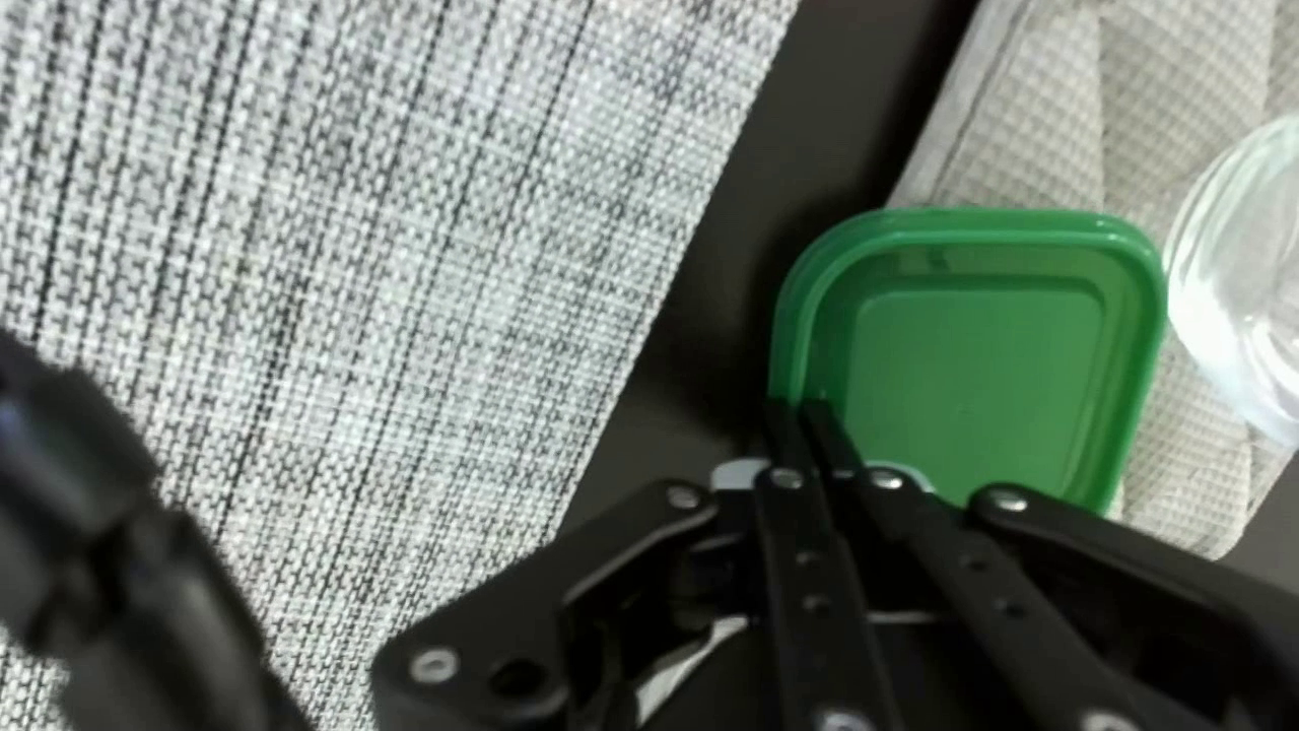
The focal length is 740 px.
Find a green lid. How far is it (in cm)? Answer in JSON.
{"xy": [974, 354], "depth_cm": 16.6}
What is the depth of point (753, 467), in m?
0.15
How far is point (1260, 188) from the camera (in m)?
0.18
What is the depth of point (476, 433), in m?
0.15
